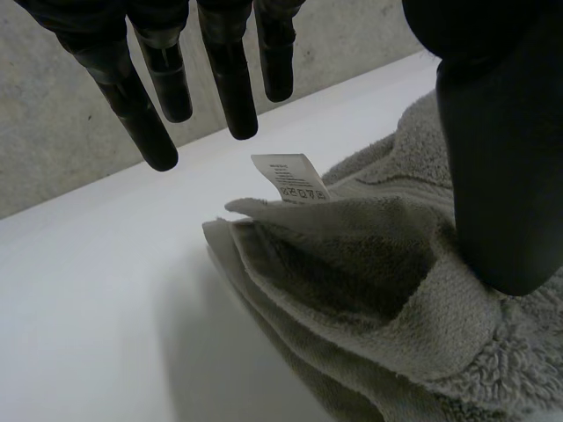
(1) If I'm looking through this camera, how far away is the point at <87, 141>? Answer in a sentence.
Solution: The depth is 56.5 cm.
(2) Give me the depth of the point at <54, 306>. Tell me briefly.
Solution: Around 29.5 cm.
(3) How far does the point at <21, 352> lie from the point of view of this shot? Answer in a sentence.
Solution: I'd estimate 25.5 cm.
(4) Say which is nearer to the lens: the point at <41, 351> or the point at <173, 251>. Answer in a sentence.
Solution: The point at <41, 351> sits closer.
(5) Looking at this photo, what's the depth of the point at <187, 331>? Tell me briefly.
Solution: Somewhere near 23.9 cm.
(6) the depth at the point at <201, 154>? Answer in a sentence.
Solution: I'd say 55.6 cm.
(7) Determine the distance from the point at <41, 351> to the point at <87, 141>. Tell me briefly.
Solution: Roughly 40.9 cm in a straight line.
